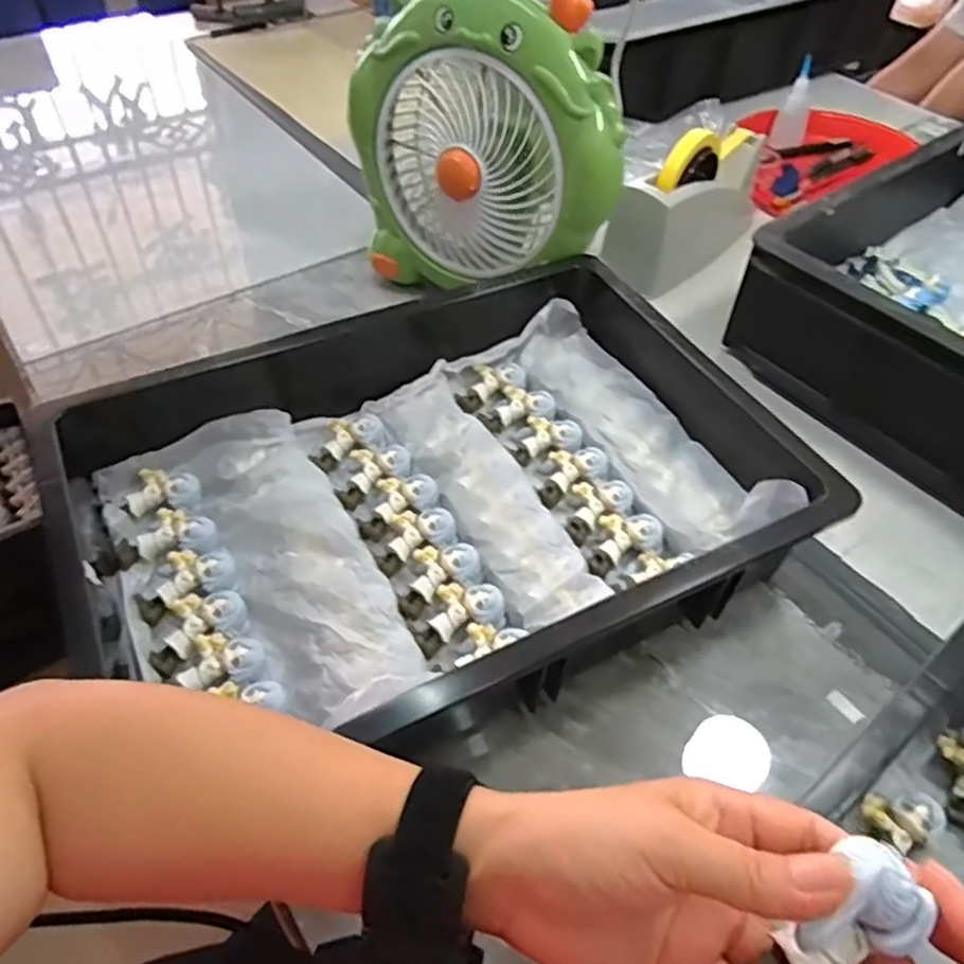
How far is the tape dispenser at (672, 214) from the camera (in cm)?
73.4
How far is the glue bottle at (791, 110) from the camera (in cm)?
89.6
